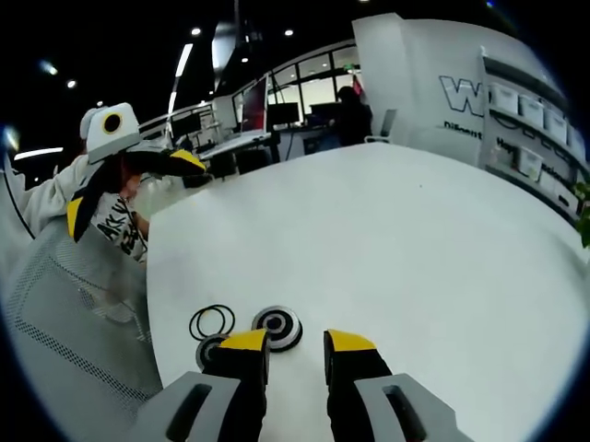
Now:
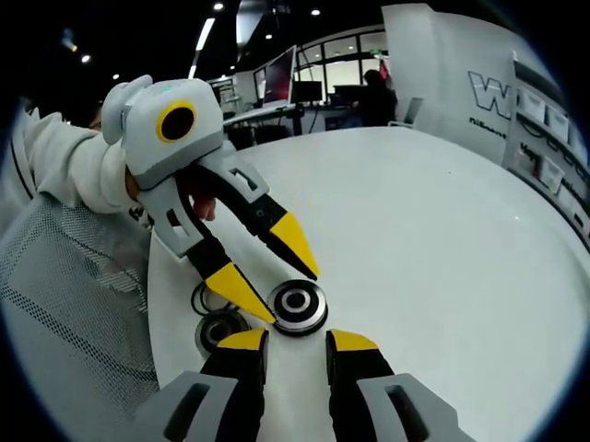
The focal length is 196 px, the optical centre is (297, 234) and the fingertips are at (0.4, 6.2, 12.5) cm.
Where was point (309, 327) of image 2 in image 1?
[287, 344]
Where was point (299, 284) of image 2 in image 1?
[276, 310]
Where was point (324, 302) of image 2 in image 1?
[298, 323]
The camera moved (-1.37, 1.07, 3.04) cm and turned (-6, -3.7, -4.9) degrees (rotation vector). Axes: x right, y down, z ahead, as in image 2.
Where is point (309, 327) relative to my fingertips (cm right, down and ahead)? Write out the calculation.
Same point in image 1: (287, 344)
Lens distortion: too large to triangulate
Depth by eye ≈ 12.2 cm
Right of the camera ≈ 0.8 cm
Down from the camera ≈ 6.4 cm
From the fingertips = (right, down, depth) - fingertips = (0.8, 6.4, 12.2) - (0.4, 6.2, 12.5) = (0.4, 0.2, -0.3) cm
Between the fingers? yes
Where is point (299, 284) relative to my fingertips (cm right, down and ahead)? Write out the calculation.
Same point in image 1: (276, 310)
Lens distortion: too large to triangulate
Depth by eye ≈ 14.4 cm
Right of the camera = (x - centre x) * depth / focal length = (299 - 297) * 14.4 / 196 = 0.1 cm
Down from the camera = (y - centre y) * depth / focal length = (284 - 234) * 14.4 / 196 = 3.7 cm
From the fingertips = (right, down, depth) - fingertips = (0.1, 3.7, 14.4) - (0.4, 6.2, 12.5) = (-0.3, -2.5, 1.9) cm
Between the fingers? no
